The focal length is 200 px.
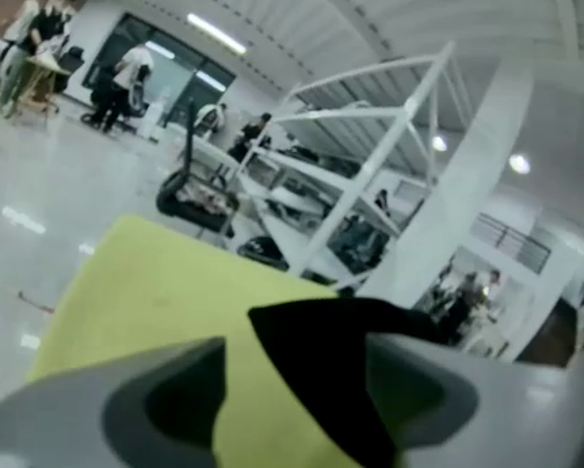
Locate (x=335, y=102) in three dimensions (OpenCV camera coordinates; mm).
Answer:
(435, -1348, 1852)

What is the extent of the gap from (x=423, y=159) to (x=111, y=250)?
1326mm

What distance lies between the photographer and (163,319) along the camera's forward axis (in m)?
0.216

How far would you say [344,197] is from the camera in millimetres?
842

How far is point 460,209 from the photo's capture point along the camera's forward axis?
2.794 feet

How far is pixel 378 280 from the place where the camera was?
1.051m

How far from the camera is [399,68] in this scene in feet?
3.093

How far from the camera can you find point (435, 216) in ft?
3.051

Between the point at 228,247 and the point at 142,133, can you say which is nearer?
the point at 228,247

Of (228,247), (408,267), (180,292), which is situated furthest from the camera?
(228,247)

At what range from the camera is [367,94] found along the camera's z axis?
1.418m

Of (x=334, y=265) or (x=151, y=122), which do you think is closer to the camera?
(x=334, y=265)

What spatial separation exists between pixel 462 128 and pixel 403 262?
1001mm

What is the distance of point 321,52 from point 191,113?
292.6cm

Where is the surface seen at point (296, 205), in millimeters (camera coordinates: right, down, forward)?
(28, -198, 1405)

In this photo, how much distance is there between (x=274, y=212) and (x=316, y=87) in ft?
4.575

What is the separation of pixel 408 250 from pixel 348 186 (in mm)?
490

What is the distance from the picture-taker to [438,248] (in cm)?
90.1

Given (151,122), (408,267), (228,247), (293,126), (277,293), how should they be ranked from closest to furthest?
(277,293) < (408,267) < (228,247) < (293,126) < (151,122)

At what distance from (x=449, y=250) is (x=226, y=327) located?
113.9 cm

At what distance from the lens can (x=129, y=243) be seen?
27.9cm

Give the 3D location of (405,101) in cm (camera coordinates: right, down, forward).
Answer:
(81.8, -97.2, 121.1)

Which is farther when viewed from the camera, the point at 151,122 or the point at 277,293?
the point at 151,122
